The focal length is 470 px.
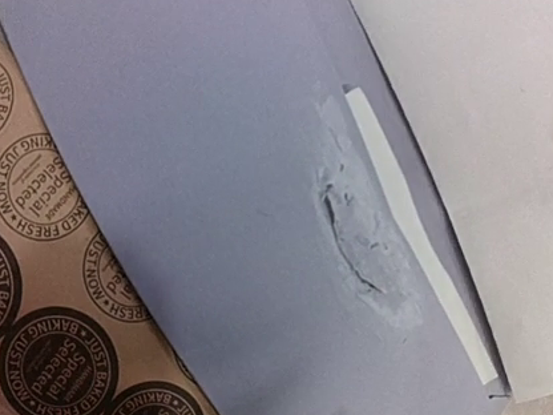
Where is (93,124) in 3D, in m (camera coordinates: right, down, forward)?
(-0.044, -0.020, 0.105)

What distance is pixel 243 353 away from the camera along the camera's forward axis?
11.9cm

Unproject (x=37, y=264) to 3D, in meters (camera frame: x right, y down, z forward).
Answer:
(-0.052, 0.012, 0.093)

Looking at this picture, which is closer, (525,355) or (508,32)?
(508,32)

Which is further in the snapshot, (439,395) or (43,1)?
(439,395)

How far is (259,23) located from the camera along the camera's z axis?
0.139 metres

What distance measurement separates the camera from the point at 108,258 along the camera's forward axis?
0.103m

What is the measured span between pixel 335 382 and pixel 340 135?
3.06 inches

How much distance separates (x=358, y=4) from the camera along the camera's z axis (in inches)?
6.41

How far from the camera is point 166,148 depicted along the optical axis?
116 mm

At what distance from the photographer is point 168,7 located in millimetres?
122

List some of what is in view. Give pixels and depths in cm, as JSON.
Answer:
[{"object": "thin white strip", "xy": [416, 230], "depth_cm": 16.3}]

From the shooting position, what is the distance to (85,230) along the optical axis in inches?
3.96

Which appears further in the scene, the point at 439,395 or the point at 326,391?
the point at 439,395

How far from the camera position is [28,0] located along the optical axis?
0.100m

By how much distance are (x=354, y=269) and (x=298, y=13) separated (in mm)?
86

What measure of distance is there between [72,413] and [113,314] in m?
0.025

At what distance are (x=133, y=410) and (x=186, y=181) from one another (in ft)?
0.189
